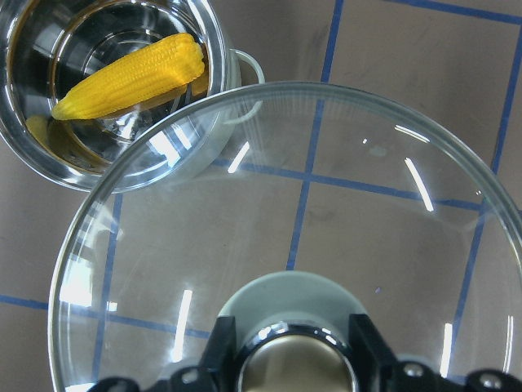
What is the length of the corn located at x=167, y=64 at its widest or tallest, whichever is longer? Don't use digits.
one hundred seventy-seven millimetres

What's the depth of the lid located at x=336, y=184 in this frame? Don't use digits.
four hundred eighty-one millimetres

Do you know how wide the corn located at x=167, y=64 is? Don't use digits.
forty-seven millimetres

